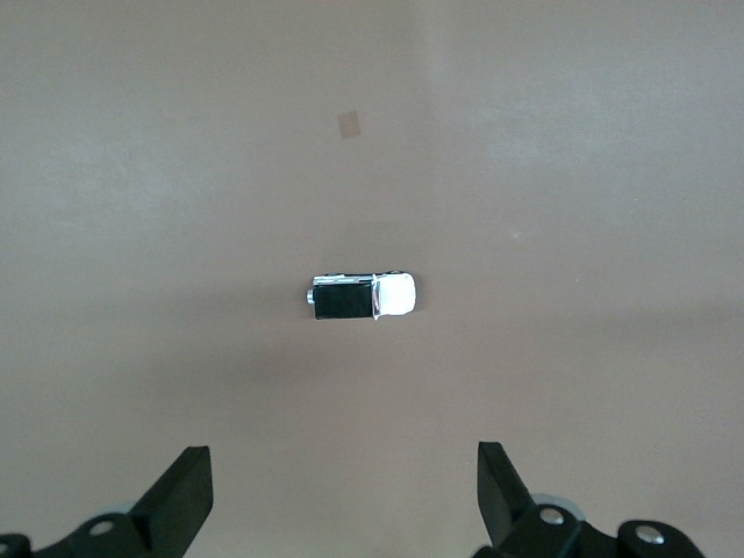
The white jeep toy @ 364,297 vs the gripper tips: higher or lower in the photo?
In the photo, the white jeep toy @ 364,297 appears higher than the gripper tips.
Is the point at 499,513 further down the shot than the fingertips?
Yes.
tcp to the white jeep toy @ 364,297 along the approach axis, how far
38.6 centimeters or so.
